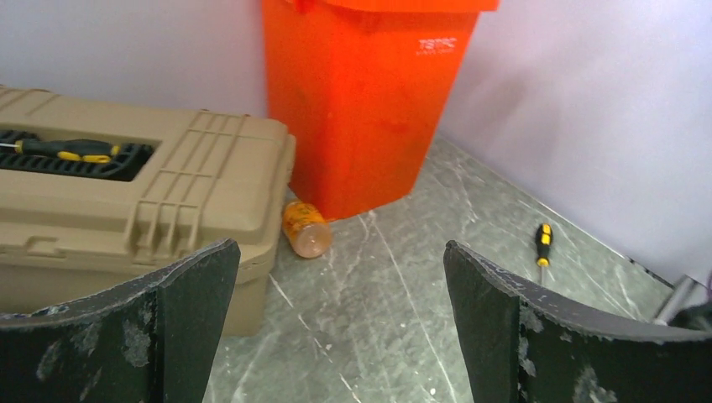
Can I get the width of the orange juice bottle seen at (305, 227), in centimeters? 6.1 centimeters
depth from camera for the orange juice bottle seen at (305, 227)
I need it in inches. 21.4 inches
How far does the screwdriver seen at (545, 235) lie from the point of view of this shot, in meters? 0.678 meters
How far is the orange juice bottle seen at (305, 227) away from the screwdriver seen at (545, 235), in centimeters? 45.4 centimeters
